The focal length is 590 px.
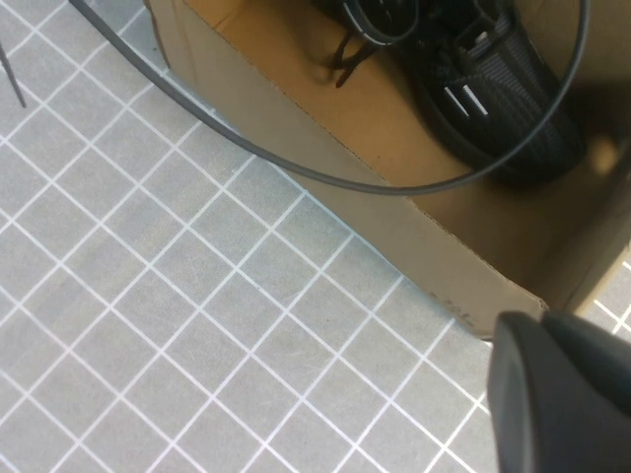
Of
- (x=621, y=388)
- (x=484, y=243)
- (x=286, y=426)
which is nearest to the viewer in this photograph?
(x=621, y=388)

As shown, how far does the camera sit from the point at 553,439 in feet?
0.247

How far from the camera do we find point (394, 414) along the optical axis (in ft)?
1.360

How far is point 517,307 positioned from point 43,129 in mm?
353

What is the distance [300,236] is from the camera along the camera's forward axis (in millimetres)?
440

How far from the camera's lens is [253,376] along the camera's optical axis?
41.4 centimetres

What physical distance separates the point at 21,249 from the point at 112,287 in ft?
0.230

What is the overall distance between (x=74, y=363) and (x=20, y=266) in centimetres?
7.9

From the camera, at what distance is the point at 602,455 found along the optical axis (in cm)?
7.2

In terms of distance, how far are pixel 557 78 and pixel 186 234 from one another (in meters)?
0.289

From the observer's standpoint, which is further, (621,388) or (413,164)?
(413,164)

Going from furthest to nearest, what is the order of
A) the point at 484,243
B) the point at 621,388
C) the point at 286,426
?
the point at 484,243 → the point at 286,426 → the point at 621,388

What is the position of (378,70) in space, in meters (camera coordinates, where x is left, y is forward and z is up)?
(-0.056, 0.473, 0.138)

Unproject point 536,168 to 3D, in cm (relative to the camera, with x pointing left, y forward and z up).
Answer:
(-17.0, 44.1, 5.6)

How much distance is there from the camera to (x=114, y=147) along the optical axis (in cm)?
44.5

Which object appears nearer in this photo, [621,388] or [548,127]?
[621,388]

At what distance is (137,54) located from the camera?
463mm

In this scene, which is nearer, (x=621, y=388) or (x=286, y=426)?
(x=621, y=388)

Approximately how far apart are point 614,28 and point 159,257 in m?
0.348

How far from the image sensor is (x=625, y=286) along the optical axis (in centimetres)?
44.7

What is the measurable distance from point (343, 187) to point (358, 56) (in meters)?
0.154

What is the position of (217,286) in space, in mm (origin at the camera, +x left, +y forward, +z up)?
(65, 427, -31)

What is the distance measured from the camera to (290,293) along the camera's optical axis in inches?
16.91
